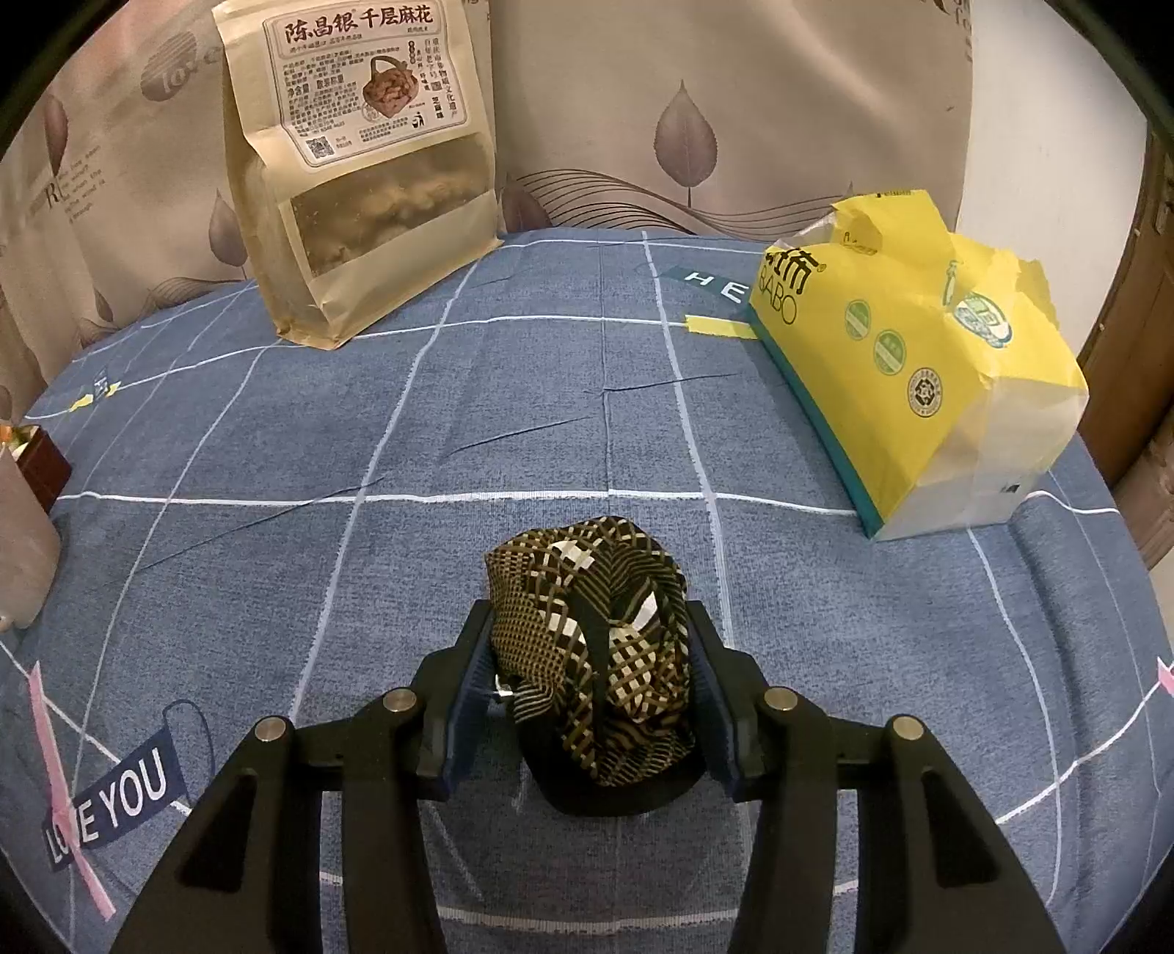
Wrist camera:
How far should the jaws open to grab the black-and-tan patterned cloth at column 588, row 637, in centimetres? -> 4.4 centimetres.
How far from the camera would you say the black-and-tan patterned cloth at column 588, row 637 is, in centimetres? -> 9.8 centimetres.
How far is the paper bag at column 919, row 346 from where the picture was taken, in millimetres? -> 109 millimetres.
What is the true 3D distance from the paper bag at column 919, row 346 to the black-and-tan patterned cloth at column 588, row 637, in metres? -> 0.132 metres.
